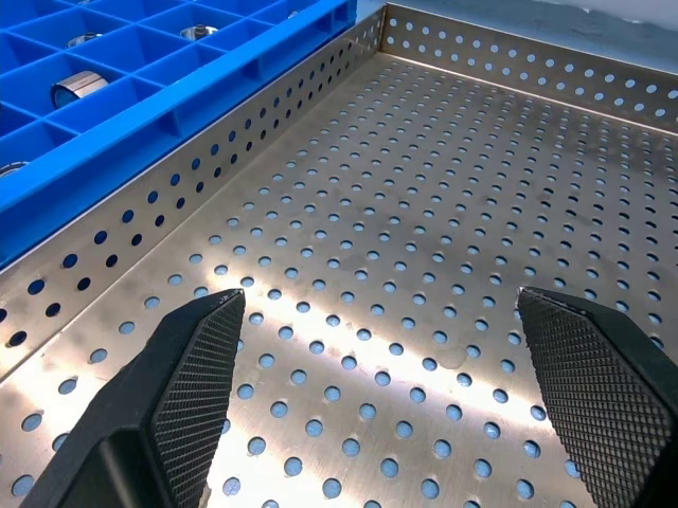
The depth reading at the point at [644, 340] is 2.8 in.
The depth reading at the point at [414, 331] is 8.0 in.
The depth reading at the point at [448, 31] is 14.8 in.
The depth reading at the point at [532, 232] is 10.2 in.
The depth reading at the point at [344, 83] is 14.4 in.
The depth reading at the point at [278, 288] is 8.5 in.
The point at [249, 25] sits 13.1 in from the camera.
